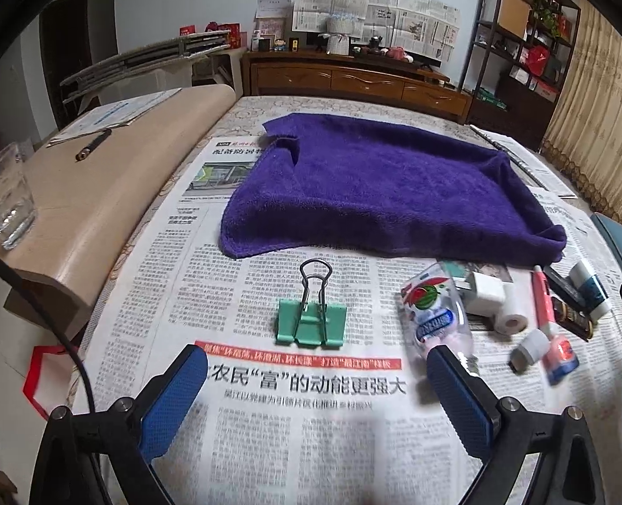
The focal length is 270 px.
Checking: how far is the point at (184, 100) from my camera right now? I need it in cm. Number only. 37.8
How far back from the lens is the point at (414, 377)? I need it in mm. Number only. 148
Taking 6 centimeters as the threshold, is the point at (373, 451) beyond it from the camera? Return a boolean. True
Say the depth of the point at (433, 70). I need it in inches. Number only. 65.9
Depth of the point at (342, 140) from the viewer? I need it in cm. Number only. 33.8
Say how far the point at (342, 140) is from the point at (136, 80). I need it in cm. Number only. 129.9
